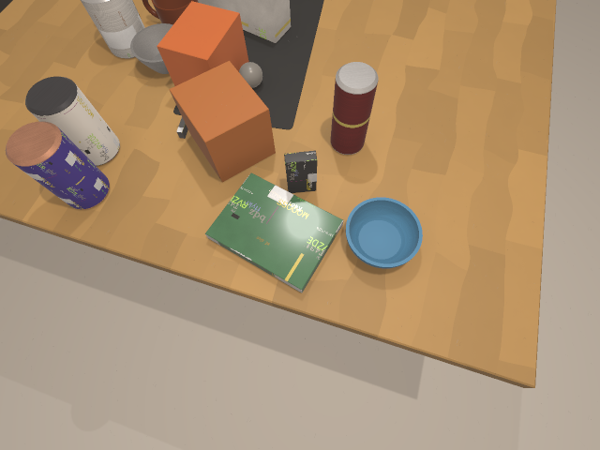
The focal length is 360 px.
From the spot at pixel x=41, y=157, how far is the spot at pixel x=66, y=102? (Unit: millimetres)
84 mm.
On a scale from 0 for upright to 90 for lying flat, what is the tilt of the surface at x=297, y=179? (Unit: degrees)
0°.
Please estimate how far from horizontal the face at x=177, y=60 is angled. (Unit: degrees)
90°.
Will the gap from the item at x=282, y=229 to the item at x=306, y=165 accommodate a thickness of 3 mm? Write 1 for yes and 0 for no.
1
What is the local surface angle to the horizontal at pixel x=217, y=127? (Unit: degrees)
0°.
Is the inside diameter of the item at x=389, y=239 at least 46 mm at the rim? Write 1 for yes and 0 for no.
1
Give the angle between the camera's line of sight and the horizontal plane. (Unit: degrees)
66°.
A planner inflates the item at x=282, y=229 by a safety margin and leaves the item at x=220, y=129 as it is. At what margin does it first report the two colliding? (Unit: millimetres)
20 mm.
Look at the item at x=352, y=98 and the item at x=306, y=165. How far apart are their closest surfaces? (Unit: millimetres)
62 mm.
